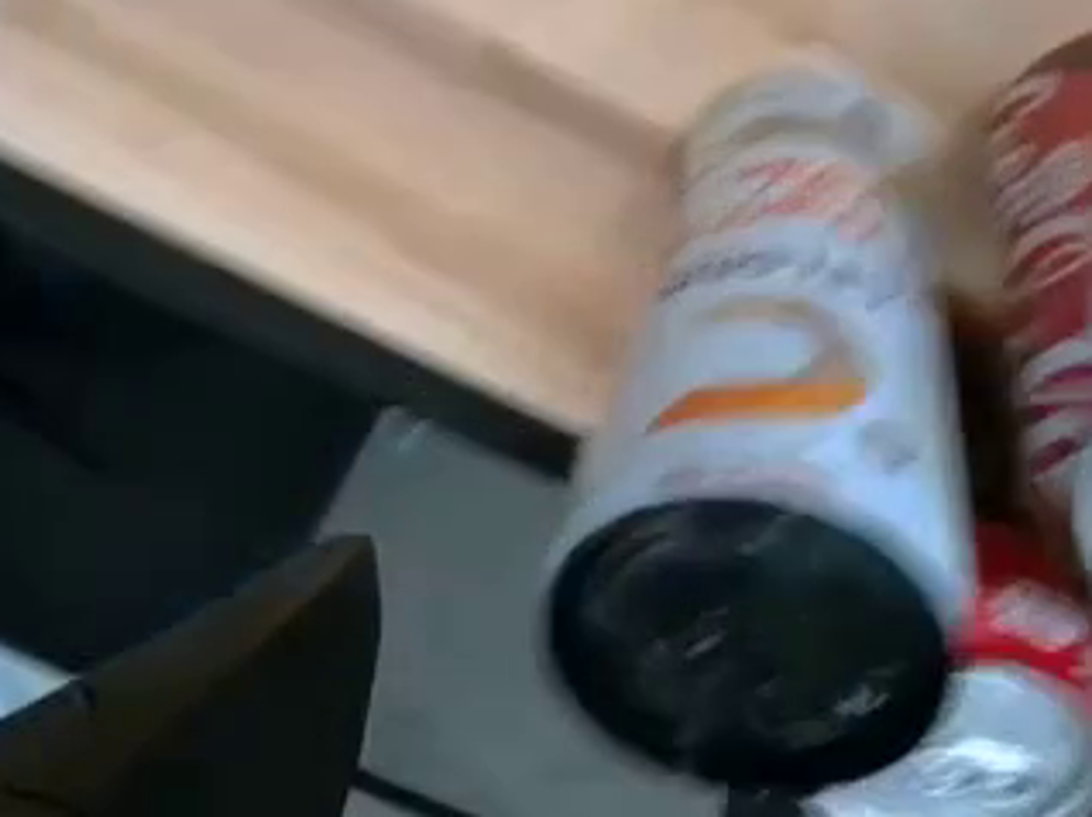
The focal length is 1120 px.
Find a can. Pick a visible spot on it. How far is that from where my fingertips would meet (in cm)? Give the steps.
Where the fingertips would meet: pixel (773, 579), depth ≈ 10.9 cm
Can: pixel (764, 544), depth ≈ 13.9 cm
Ahead = object depth - fingertip depth = 13.9 - 10.9 = 3.0 cm
Right of the fingertips ≈ 0.2 cm
Down from the fingertips ≈ 0.1 cm
Straight-line distance = √(ahead² + right² + down²) = √(3.0² + 0.2² + 0.1²) = 3.0 cm
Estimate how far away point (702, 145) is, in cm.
25.3
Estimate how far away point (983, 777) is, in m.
0.203
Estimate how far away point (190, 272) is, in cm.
31.9
